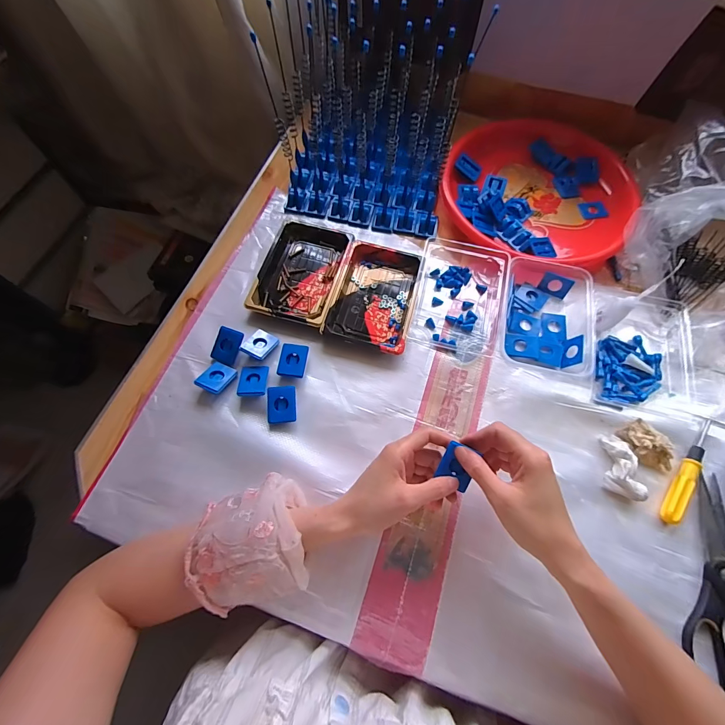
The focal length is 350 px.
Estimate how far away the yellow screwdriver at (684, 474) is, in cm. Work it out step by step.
Opposite edges: (711, 422), (664, 524)
Real size across the line of sight ≈ 12.9 cm
Size in pixels = √((711 - 664)² + (524 - 422)²) = 112 px
Distance = focal length × real size / size in pixels = 350 × 12.9 / 112 = 40.3 cm
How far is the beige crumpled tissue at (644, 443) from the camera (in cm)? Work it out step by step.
Opposite edges: (628, 422), (670, 471)
Real size across the line of sight ≈ 7.5 cm
Size in pixels = √((670 - 628)² + (471 - 422)²) = 65 px
Distance = focal length × real size / size in pixels = 350 × 7.5 / 65 = 40.4 cm
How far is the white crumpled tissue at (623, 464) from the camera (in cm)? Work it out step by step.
Opposite edges: (620, 438), (625, 498)
Real size across the line of sight ≈ 6.9 cm
Size in pixels = √((625 - 620)² + (498 - 438)²) = 60 px
Distance = focal length × real size / size in pixels = 350 × 6.9 / 60 = 40.2 cm
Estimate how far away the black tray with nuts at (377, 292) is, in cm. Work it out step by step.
Opposite edges: (386, 247), (362, 342)
Real size across the line of sight ≈ 13.7 cm
Size in pixels = √((386 - 362)² + (342 - 247)²) = 98 px
Distance = focal length × real size / size in pixels = 350 × 13.7 / 98 = 48.9 cm
